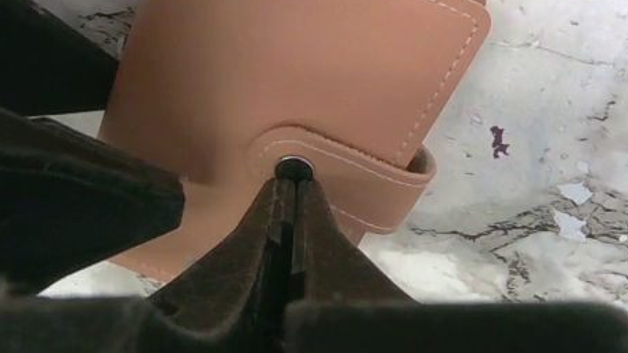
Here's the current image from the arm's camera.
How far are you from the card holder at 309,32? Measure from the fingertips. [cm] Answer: 4cm
